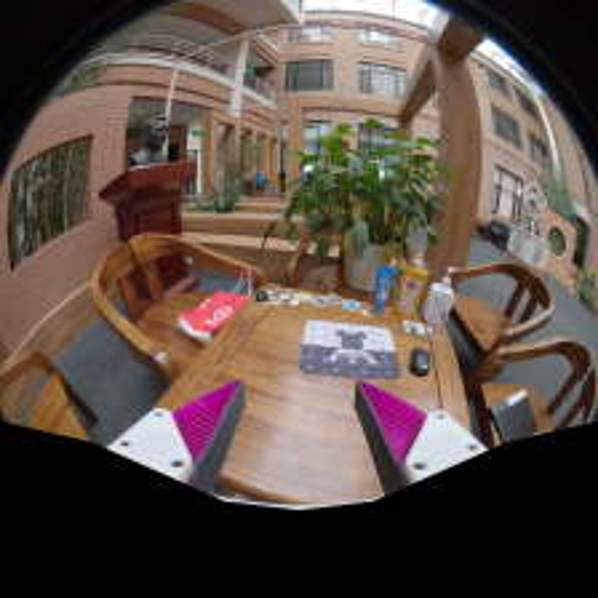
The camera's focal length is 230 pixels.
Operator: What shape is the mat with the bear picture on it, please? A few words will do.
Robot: Rectangular with rounded corners
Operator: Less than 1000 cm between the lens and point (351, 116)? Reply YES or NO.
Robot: YES
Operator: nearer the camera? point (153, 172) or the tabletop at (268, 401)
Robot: the tabletop at (268, 401)
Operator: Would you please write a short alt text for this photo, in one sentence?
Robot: A gripper with magenta-lined fingers reaches over a wooden table holding a mouse pad, bottles and a red and white bag, in a brick-walled atrium.
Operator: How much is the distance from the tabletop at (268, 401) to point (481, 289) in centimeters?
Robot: ~296.0 cm
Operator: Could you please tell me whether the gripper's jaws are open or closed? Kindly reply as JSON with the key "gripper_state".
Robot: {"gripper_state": "open"}
